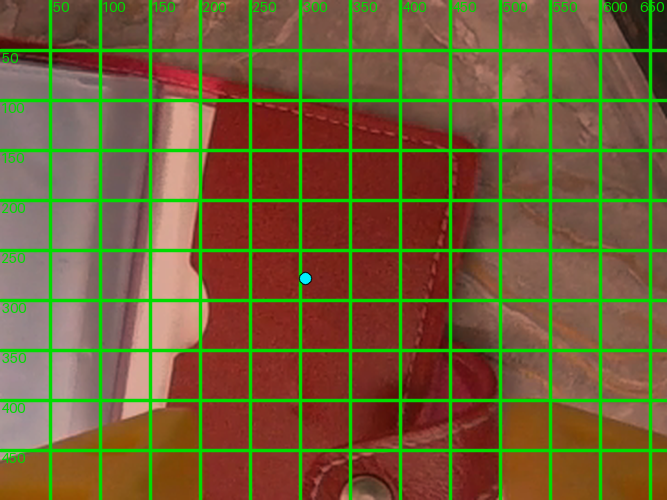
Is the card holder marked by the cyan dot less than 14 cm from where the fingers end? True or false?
True
